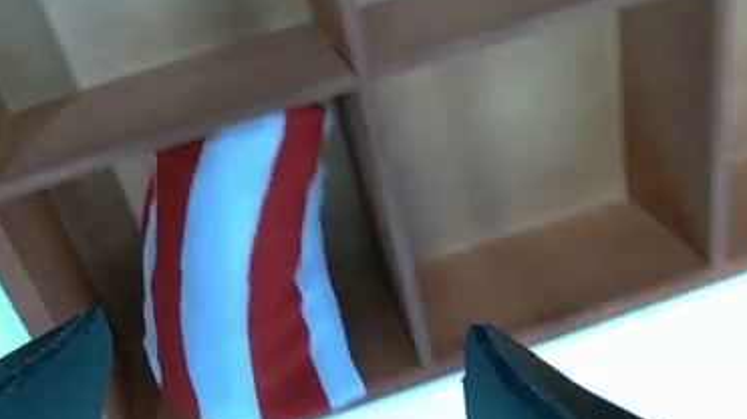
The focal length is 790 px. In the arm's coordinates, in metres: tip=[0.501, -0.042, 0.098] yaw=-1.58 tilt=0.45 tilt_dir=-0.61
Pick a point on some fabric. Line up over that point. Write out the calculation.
Fabric: at (244, 333)
Going straight down, the gripper lands at: (247, 242)
Error right in the picture ≈ -0.002 m
Error up in the picture ≈ -0.022 m
Picture right, in the arm's axes = (cos(yaw), sin(yaw)) = (cos(-1.58), sin(-1.58)) = (-0.009, -1.000)
Picture up, in the arm's axes = (-sin(yaw), cos(yaw)) = (1.000, -0.009)
Move = error right * picture right + error up * picture up = -0.002 * (-0.009, -1.000) + (-0.022) * (1.000, -0.009) = (-0.022, 0.002) m
New position = tip + move = (0.501, -0.042) + (-0.022, 0.002) = (0.479, -0.040) m
Distance to move = sqrt((-0.022)^2 + 0.002^2) = 0.022 m
Lined up before moving (within 0.02 m)? 0.022 >= 0.02, so no
